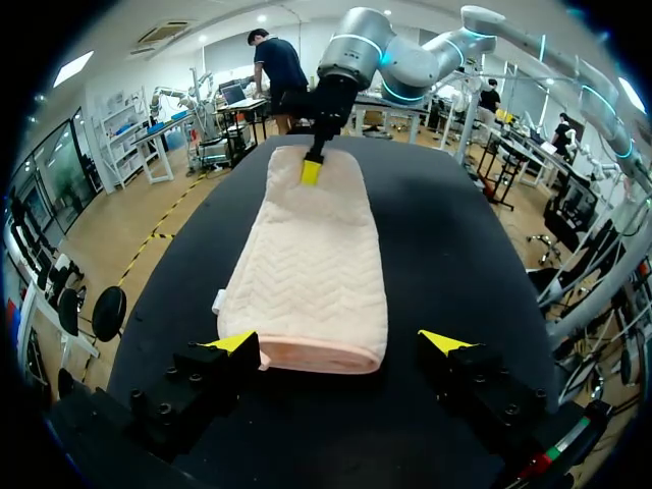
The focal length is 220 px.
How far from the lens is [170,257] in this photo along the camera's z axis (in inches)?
11.66

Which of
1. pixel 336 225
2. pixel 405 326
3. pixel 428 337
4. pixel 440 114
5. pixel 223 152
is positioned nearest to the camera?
pixel 428 337

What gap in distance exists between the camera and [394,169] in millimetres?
506

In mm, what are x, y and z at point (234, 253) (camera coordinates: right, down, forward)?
(-154, 1, 308)

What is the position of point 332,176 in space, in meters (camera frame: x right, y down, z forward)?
(-0.003, -0.123, 0.336)

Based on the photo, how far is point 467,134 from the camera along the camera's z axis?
65.33 inches

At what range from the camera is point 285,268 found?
0.255m

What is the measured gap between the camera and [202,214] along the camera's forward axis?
14.72 inches

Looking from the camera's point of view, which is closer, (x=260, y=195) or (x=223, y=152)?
(x=260, y=195)

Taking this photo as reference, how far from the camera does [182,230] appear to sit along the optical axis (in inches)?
13.41

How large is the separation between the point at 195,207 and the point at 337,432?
1.948 m

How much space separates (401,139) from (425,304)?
299.7 centimetres

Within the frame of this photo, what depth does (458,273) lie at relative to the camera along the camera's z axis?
291 millimetres

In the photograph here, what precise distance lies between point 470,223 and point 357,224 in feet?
0.826

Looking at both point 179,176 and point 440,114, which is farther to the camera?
point 440,114

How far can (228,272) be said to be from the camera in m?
0.283

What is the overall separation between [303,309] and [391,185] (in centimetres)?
34.7

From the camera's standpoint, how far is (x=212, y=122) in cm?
191.5

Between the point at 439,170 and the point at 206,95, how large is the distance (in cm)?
280.4

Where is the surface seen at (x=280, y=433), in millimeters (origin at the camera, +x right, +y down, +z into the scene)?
(-53, 179, 153)

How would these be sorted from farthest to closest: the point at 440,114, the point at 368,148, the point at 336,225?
the point at 440,114
the point at 368,148
the point at 336,225

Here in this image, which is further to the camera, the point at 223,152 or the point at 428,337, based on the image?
the point at 223,152

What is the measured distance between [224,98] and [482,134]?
3904 millimetres
